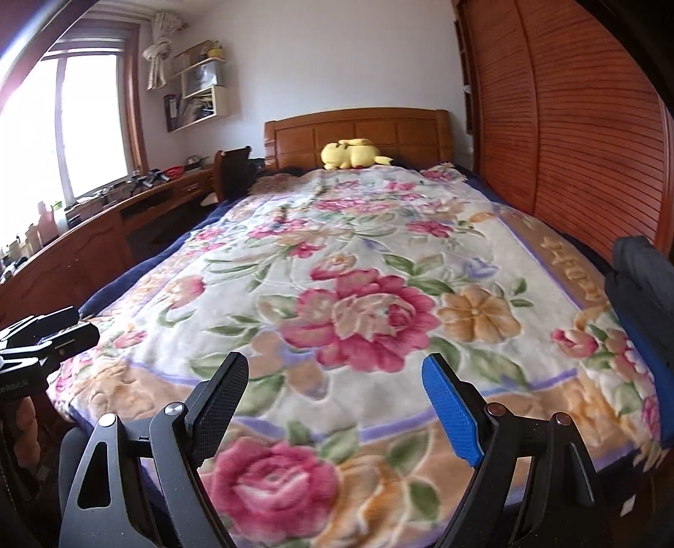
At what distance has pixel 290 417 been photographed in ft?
0.507

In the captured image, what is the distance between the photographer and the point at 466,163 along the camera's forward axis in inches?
65.40

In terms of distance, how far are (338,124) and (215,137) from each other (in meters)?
1.122

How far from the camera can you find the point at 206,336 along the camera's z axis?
0.240 meters

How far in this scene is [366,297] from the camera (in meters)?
0.292

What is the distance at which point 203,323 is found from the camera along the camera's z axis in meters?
0.261

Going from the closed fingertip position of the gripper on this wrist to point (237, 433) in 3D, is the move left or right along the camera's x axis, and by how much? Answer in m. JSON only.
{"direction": "left", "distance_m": 0.063}

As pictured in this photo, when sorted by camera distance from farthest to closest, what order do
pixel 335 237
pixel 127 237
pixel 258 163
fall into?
pixel 258 163 > pixel 127 237 > pixel 335 237

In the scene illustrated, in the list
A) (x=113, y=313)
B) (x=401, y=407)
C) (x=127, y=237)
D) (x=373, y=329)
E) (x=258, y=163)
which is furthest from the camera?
(x=258, y=163)

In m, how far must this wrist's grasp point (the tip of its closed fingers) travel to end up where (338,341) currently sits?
0.098

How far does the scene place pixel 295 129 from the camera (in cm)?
176.1

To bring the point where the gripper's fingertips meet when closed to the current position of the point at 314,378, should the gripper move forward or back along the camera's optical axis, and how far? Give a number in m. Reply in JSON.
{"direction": "forward", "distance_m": 0.058}

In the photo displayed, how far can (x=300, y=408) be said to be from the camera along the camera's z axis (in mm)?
161

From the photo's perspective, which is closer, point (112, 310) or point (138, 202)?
point (112, 310)

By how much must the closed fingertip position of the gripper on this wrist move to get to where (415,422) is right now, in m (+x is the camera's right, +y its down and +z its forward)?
(0.050, 0.050, 0.014)

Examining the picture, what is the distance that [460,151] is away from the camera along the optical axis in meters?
1.642

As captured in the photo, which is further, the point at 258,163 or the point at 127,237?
the point at 258,163

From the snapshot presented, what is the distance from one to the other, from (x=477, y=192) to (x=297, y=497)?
131.6 centimetres

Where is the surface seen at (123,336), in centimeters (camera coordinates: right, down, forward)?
(-26.1, 6.5, 24.3)

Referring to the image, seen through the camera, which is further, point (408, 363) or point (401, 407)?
point (408, 363)

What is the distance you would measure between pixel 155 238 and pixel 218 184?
0.575 metres

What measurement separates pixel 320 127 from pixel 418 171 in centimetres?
78.4

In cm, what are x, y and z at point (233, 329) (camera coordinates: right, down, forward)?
(-10.0, 4.5, 24.7)

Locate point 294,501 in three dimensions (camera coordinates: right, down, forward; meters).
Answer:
(-0.021, 0.112, 0.100)

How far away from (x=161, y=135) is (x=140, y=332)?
89.82 inches

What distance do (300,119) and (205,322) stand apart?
1956mm

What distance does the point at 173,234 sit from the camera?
1472 mm
